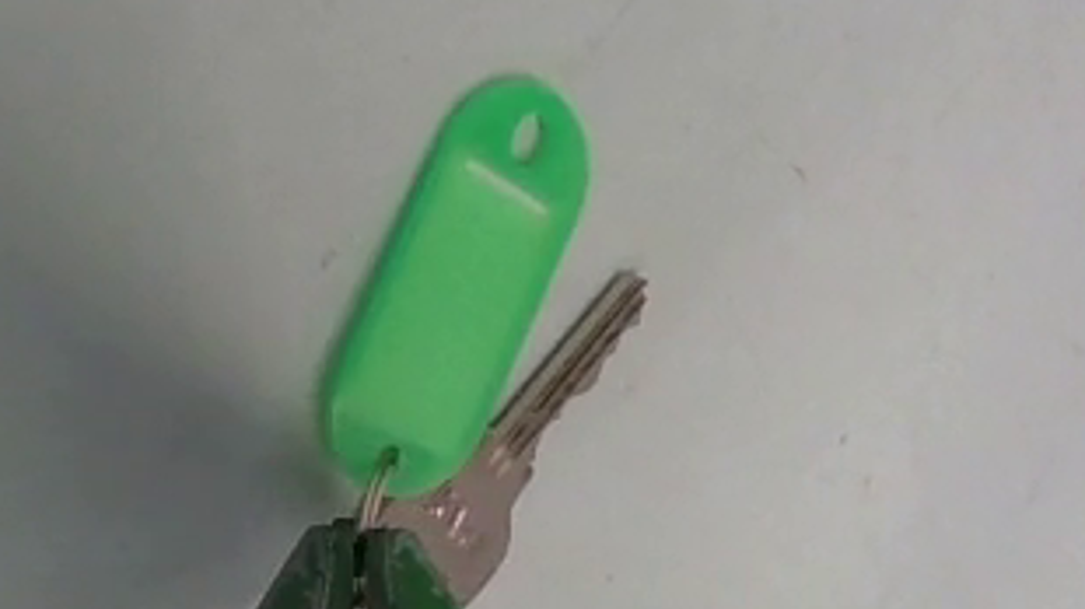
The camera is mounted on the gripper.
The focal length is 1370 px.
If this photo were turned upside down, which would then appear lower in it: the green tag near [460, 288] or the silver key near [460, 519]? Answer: The green tag.
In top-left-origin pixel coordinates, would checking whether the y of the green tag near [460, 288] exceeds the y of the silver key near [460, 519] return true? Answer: No.
